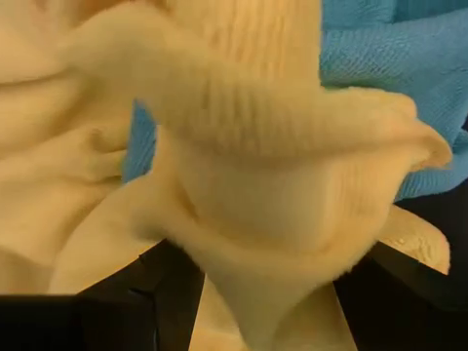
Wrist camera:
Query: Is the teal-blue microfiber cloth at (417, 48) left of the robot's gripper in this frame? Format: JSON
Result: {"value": false}
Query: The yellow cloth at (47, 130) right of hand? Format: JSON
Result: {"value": false}
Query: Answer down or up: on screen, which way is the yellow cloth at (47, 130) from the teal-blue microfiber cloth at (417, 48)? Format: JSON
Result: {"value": "down"}
